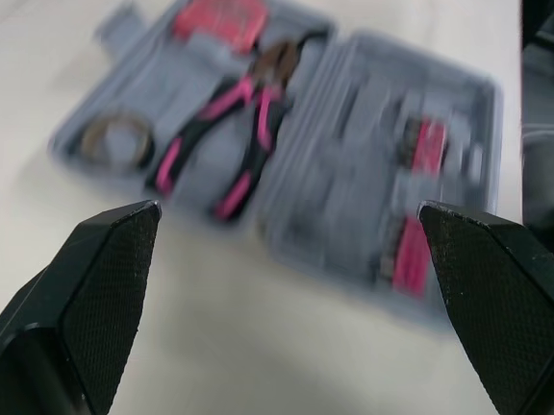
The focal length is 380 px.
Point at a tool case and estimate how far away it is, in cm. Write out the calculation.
Position in the image: (339, 188)
Endpoints: (108, 52), (469, 207)
Size in the image = √((469 - 108)² + (207 - 52)²) = 393 px
Physical size ≈ 24.9 cm
Depth = focal length · physical size / size in the image = 380 · 24.9 / 393 = 24.1 cm
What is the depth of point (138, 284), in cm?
8.5
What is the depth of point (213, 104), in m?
0.237
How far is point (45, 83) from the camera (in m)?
0.252
